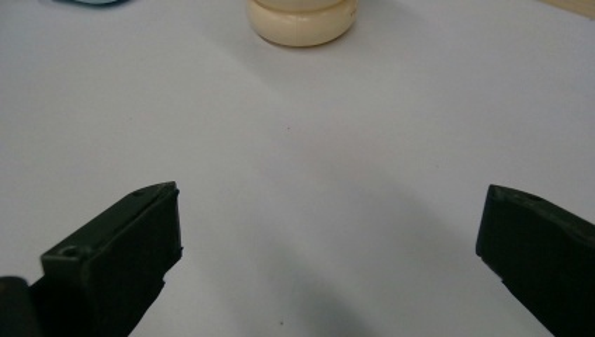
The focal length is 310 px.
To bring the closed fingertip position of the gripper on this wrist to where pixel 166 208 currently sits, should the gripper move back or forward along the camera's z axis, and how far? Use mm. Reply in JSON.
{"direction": "back", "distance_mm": 33}

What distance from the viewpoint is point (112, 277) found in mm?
60

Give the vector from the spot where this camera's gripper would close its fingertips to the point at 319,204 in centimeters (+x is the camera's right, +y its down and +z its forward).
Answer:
(0.5, 1.5, 7.3)

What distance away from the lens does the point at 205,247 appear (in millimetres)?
173

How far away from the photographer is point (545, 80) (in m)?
0.236

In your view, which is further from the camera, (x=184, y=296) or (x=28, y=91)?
(x=28, y=91)

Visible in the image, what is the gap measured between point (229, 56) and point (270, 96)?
0.066m

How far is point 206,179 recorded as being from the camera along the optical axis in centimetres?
20.0

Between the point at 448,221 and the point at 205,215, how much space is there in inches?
5.61

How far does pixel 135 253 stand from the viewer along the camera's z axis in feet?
0.220

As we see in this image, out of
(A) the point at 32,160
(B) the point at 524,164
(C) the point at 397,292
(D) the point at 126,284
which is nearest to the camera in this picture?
(D) the point at 126,284

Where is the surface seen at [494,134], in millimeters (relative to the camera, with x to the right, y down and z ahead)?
(136, -24, 209)

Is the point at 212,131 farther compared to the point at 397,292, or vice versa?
the point at 212,131

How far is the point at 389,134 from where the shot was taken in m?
0.213

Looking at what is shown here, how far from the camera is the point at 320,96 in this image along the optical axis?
0.237m

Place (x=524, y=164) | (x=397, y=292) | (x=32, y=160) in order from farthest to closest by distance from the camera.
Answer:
(x=32, y=160), (x=524, y=164), (x=397, y=292)

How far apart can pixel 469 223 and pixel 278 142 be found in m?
0.128

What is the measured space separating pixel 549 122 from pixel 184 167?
0.834 feet

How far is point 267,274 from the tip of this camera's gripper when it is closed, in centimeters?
7.6

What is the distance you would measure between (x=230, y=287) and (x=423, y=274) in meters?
0.101

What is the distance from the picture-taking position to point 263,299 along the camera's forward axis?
156 millimetres

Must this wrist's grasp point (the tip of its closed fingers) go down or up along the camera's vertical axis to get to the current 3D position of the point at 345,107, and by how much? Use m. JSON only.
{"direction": "up", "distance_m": 0.052}

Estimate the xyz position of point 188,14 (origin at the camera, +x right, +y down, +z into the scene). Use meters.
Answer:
(-0.112, -0.160, 0.315)

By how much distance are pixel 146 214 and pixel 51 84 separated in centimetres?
27.3

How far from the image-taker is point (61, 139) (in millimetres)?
226

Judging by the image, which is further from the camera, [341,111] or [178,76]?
[178,76]

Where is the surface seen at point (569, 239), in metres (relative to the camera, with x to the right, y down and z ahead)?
(0.058, 0.015, 0.065)
